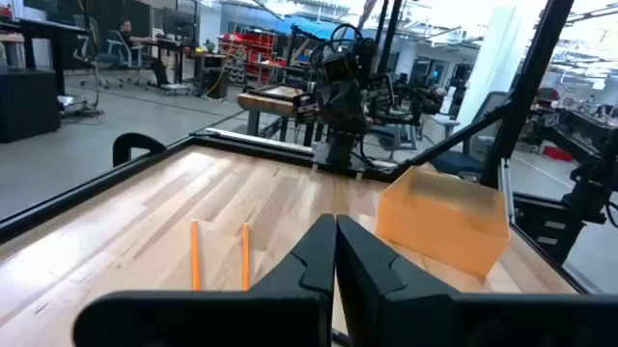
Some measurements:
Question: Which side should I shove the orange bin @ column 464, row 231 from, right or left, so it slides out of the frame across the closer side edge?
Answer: left

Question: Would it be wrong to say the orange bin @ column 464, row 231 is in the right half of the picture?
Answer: no

